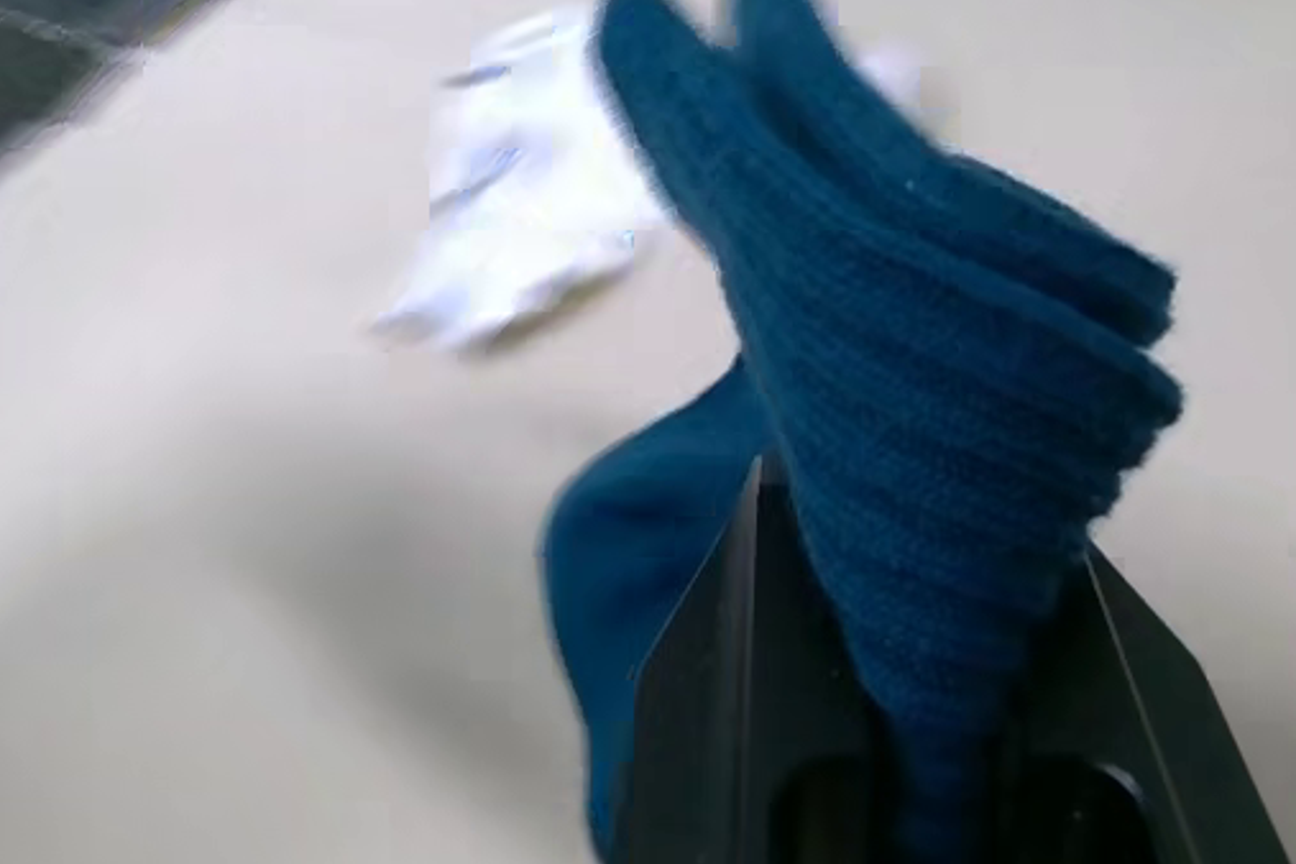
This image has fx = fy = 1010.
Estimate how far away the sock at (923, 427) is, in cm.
6.2
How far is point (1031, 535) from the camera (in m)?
0.060
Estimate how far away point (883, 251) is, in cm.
5.9
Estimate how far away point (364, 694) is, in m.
0.275
